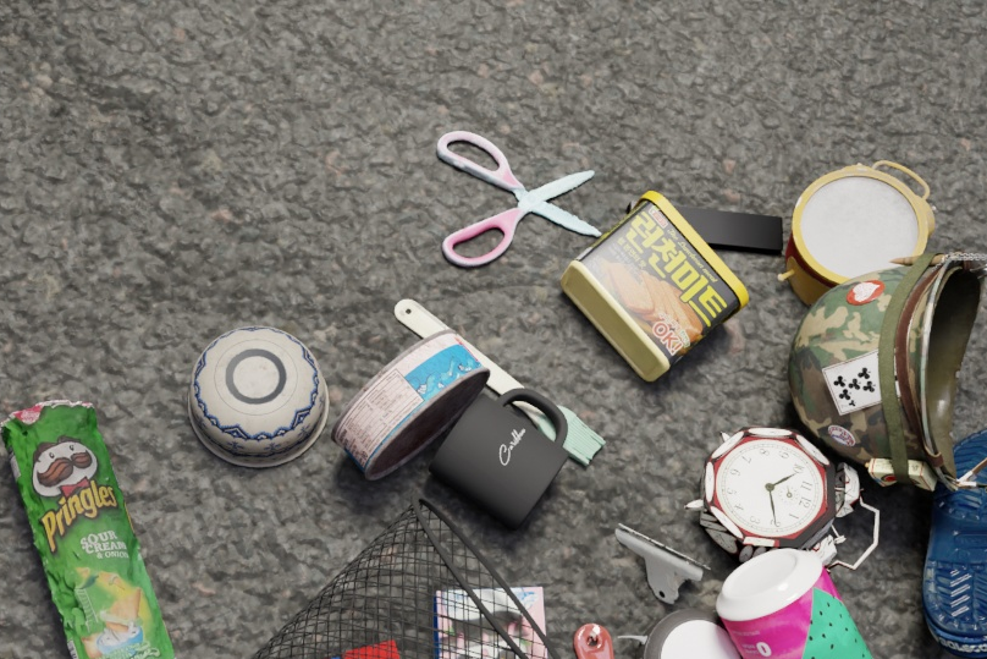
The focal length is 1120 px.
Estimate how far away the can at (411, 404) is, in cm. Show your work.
Edges: (347, 454), (471, 349)
Physical size across the line of sight ≈ 12.8 cm
Size in the image = √((471 - 347)² + (454 - 349)²) = 162 px
Depth = focal length · physical size / size in the image = 1120 · 12.8 / 162 = 88.5 cm
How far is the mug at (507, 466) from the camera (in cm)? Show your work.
Edges: (543, 396), (471, 501)
Physical size across the line of sight ≈ 10.4 cm
Size in the image = √((543 - 471)² + (501 - 396)²) = 127 px
Depth = focal length · physical size / size in the image = 1120 · 10.4 / 127 = 91.7 cm
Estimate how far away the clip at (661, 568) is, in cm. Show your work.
Edges: (614, 532), (703, 577)
Physical size across the line of sight ≈ 8.2 cm
Size in the image = √((703 - 614)² + (577 - 532)²) = 100 px
Depth = focal length · physical size / size in the image = 1120 · 8.2 / 100 = 91.8 cm
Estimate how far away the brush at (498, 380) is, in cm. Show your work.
Edges: (401, 299), (596, 454)
Physical size across the line of sight ≈ 21.6 cm
Size in the image = √((596 - 401)² + (454 - 299)²) = 249 px
Depth = focal length · physical size / size in the image = 1120 · 21.6 / 249 = 97.2 cm
